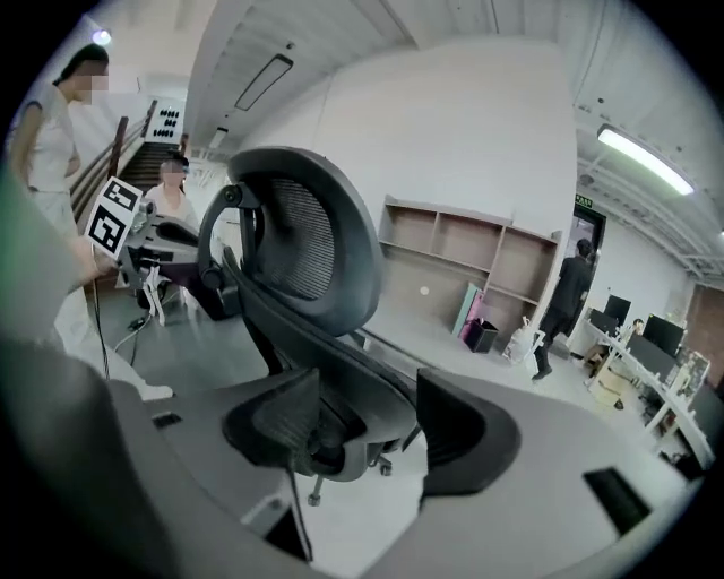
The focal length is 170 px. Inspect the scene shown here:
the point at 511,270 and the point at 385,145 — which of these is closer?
the point at 511,270

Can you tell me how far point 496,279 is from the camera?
0.724 meters

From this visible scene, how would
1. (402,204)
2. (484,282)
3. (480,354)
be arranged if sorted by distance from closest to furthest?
(480,354), (484,282), (402,204)

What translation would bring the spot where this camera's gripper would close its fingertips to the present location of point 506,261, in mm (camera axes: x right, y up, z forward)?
(679, 170, 577)

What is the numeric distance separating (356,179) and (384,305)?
93.5 centimetres

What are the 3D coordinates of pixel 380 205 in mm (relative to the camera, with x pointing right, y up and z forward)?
(93, 538, 1069)

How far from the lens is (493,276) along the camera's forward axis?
731 mm

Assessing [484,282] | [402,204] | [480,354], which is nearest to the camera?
[480,354]

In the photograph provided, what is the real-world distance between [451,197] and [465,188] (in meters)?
0.089

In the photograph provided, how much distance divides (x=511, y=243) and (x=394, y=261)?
0.667 metres

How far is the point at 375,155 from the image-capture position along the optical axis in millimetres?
1024

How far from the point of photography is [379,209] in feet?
3.541

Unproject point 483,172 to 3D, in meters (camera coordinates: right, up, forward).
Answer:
(0.613, 0.597, 0.692)

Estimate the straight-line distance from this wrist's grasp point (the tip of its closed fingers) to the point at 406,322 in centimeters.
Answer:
76.7

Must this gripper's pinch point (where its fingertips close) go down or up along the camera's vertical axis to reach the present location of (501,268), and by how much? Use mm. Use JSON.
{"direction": "up", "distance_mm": 138}

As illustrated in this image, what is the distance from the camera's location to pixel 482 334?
613 mm

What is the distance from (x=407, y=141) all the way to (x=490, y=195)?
0.613 metres

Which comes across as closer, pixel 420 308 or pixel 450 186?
pixel 450 186

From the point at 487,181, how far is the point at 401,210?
50.9 centimetres

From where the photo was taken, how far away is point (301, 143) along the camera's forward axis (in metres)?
1.441

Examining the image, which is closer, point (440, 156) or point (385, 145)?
point (440, 156)

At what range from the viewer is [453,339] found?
738mm

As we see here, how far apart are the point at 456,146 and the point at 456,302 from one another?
895 mm

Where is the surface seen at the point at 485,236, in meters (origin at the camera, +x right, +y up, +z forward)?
(0.591, 0.244, 0.729)

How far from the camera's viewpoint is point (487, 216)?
69.4 centimetres

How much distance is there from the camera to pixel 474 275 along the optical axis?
2.654 feet
